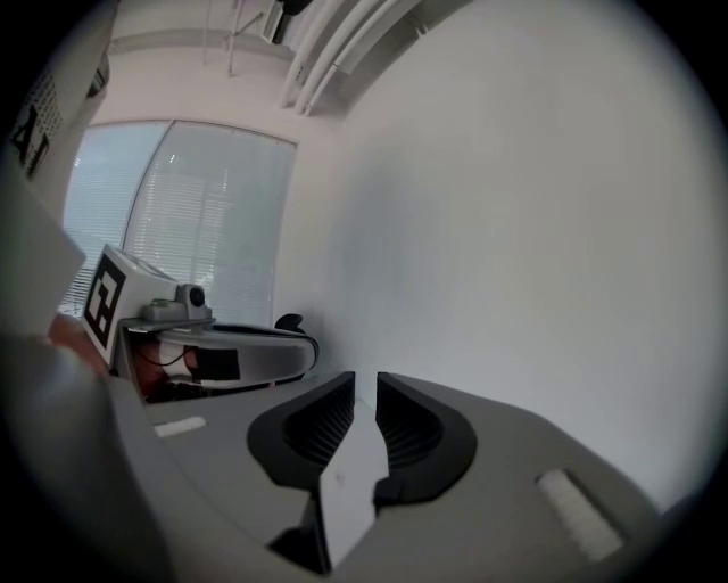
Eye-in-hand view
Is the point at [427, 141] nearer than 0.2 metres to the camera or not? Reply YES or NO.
NO
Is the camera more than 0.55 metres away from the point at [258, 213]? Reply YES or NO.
YES
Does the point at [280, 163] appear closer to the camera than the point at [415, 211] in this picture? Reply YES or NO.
NO
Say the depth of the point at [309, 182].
1.174 metres
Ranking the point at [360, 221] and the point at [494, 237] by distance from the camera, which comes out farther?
the point at [360, 221]
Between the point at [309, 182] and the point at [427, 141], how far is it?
1.043 metres
